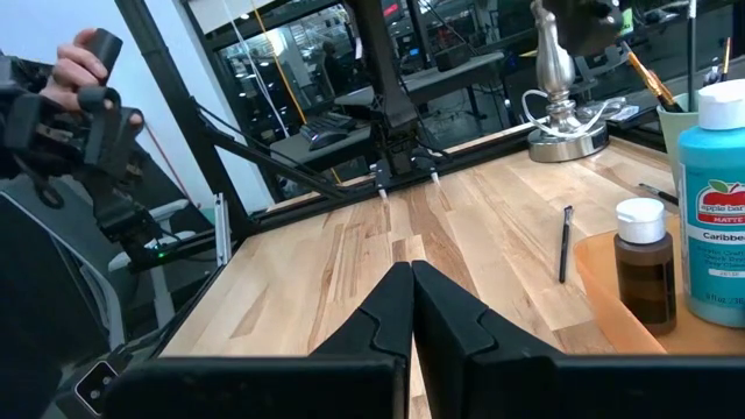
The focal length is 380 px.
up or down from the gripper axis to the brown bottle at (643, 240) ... Down.
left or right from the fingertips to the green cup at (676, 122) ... Right.
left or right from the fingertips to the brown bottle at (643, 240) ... Right.
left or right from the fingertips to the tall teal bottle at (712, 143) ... Right.
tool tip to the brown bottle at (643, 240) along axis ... 12.8 cm.
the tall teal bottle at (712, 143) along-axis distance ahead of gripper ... 12.2 cm.
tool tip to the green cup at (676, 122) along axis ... 27.2 cm.
